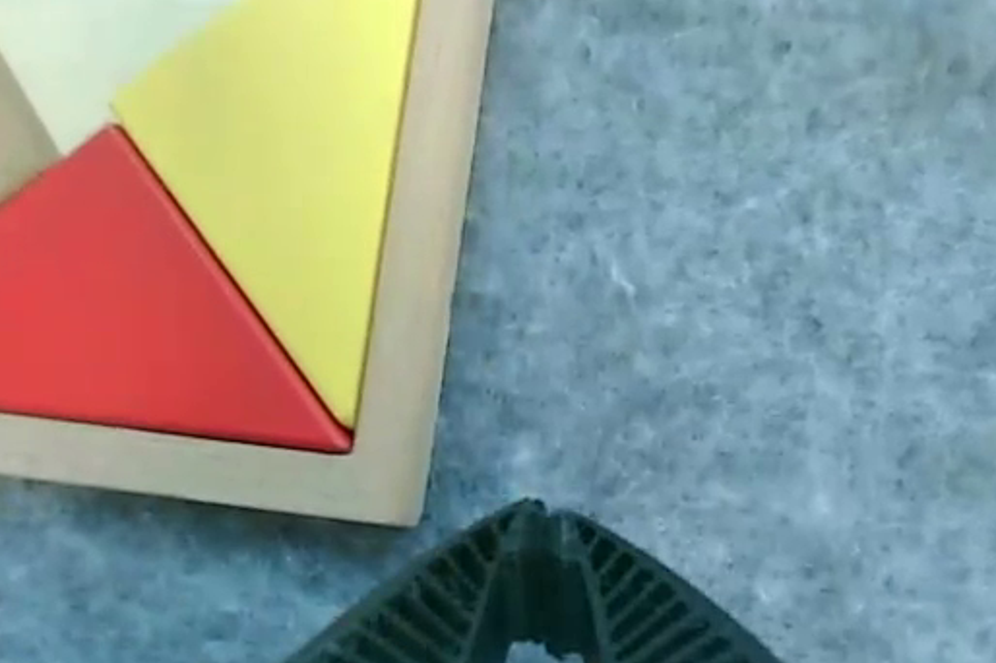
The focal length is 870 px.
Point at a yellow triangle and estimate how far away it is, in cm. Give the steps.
Position in the image: (264, 121)
Opposite edges: (120, 120), (394, 162)
Size in the image = sqrt((394 - 120)^2 + (162 - 120)^2) = 277 px
Physical size ≈ 4.6 cm
Depth = focal length * physical size / size in the image = 870 * 4.6 / 277 = 14.4 cm
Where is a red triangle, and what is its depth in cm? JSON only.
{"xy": [101, 313], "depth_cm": 13.7}
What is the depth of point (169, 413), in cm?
13.4
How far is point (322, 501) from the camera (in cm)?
13.2
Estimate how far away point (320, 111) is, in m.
0.14
